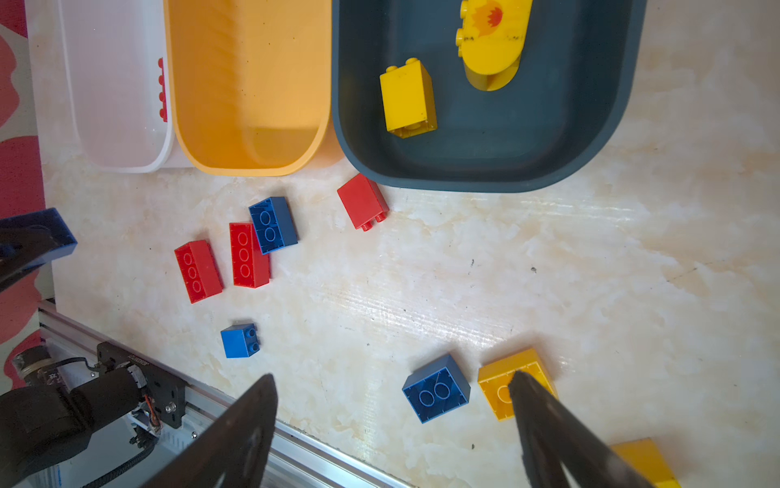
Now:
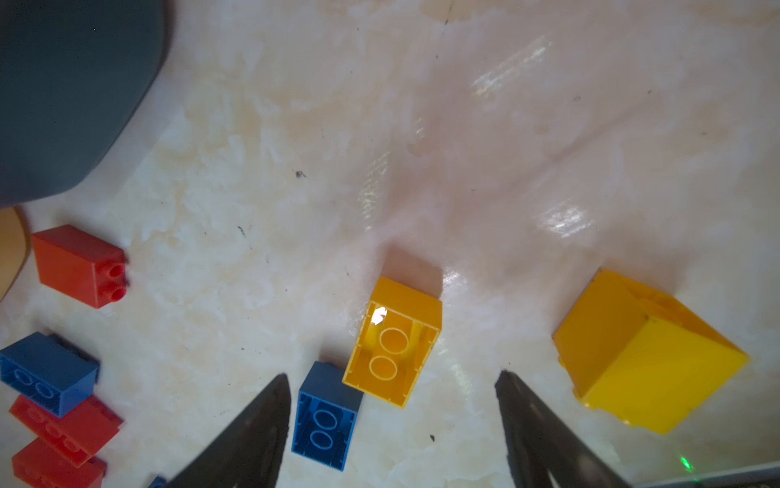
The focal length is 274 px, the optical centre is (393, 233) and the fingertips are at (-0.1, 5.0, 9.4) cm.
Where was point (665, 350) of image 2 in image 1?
out of view
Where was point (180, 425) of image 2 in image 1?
[310, 311]
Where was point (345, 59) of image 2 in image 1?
[607, 250]
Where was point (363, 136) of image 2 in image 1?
[584, 285]
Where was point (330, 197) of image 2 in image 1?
[539, 292]
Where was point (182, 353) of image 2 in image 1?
[361, 280]
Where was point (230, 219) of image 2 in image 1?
[472, 253]
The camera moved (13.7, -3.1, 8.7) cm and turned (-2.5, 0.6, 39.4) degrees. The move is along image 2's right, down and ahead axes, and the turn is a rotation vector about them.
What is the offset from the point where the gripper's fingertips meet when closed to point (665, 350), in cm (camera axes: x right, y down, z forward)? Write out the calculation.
Match in image 1: out of view, so can't triangulate
Estimated depth ~ 8.8 cm
Right of the camera ~ 8.8 cm
Down from the camera ~ 3.6 cm
Offset = (right, down, depth) - fingertips = (8.8, 3.6, 8.8) - (-0.1, 5.0, 9.4) = (8.9, -1.4, -0.6) cm
Between the fingers? no
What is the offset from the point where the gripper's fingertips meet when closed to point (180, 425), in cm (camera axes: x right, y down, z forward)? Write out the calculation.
Match in image 1: (310, 311)
Lens distortion: small
Without the rotation = (310, 311) rotated by (2.5, -0.6, -39.4) degrees = (372, 334)
Disparity in x = 372 - 180 = 192 px
Pixels from centre = 372 - 393 = -21 px
Depth = (focal length * move right - pixels from centre * move ahead) / disparity = (274 * 13.7 - (-21) * 8.7) / 192 = (3753.8 - (-182.7)) / 192 = 3936.5 / 192 = 20.5 cm
Right of the camera ~ -16.0 cm
Down from the camera ~ 13.5 cm
Offset = (right, down, depth) - fingertips = (-16.0, 13.5, 20.5) - (-0.1, 5.0, 9.4) = (-15.9, 8.5, 11.1) cm
Between the fingers? no
